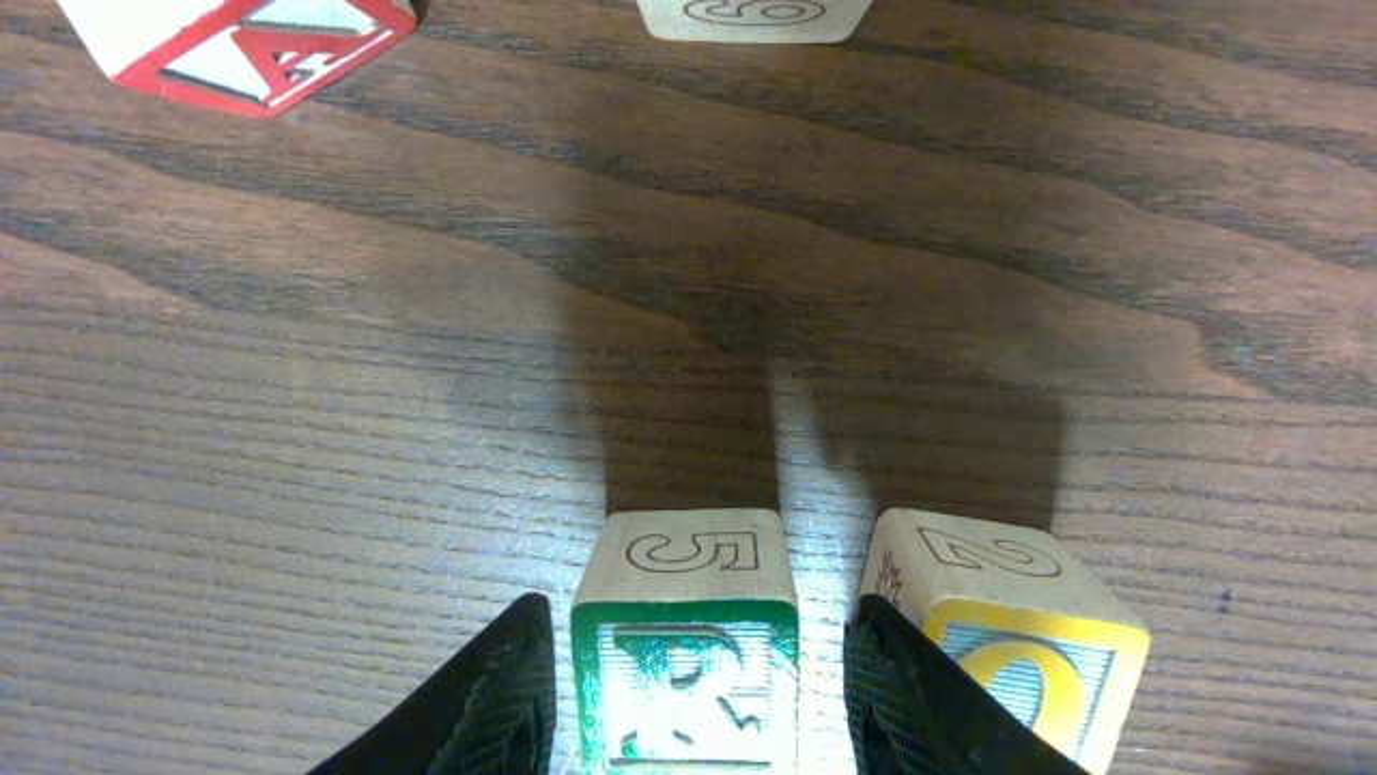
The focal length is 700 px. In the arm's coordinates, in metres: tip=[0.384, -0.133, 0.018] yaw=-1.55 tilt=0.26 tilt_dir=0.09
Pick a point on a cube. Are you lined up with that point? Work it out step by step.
Cube: at (261, 50)
Going straight down, the gripper lands at: (687, 635)
Offset right in the image ≈ -0.056 m
Offset up in the image ≈ 0.076 m
Image right, in the arm's axes = (cos(yaw), sin(yaw)) = (cos(-1.55), sin(-1.55)) = (0.021, -1.000)
Image up, in the arm's axes = (-sin(yaw), cos(yaw)) = (1.000, 0.021)
Move = offset right × image right + offset up × image up = -0.056 × (0.021, -1.000) + 0.076 × (1.000, 0.021) = (0.075, 0.058) m
Goal = tip + move = (0.384, -0.133) + (0.075, 0.058) = (0.459, -0.075) m
Distance to move = √(0.075² + 0.058²) = 0.095 m
Lined up (within 0.02 m)? 0.095 ≥ 0.02, so no
